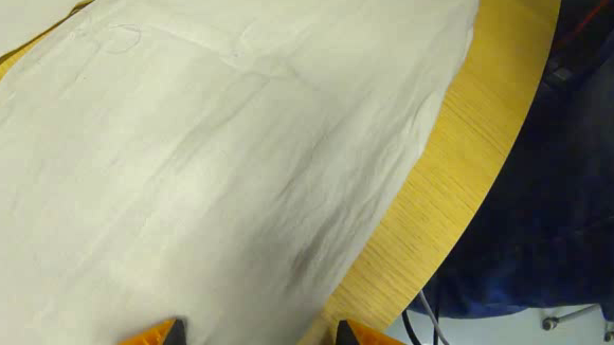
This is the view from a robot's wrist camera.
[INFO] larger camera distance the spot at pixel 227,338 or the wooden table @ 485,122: the wooden table @ 485,122
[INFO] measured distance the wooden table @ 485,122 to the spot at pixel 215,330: 8.4 inches
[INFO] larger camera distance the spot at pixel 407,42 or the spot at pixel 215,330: the spot at pixel 407,42
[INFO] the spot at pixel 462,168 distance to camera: 7.3 inches
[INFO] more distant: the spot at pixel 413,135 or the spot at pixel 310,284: the spot at pixel 413,135
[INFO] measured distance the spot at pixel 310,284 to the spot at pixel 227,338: 2.0 inches
